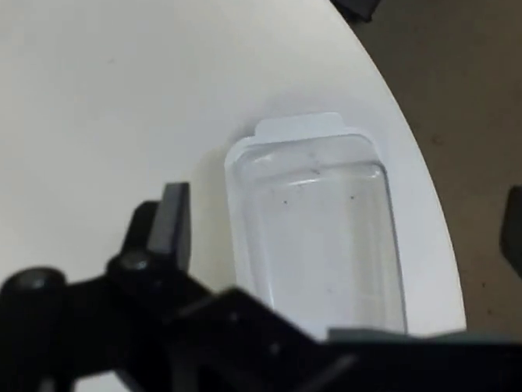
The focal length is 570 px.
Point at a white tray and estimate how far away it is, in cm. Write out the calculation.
Pixel: (319, 233)
Edge pixels: (232, 237), (392, 219)
Span in the image = sqrt((392 - 232)^2 + (237 - 219)^2) = 161 px
True span ≈ 11.0 cm
Distance = focal length * true span / span in the image = 570 * 11.0 / 161 = 38.9 cm
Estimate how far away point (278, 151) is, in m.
0.381
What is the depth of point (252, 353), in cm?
8.5
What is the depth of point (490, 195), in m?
1.233
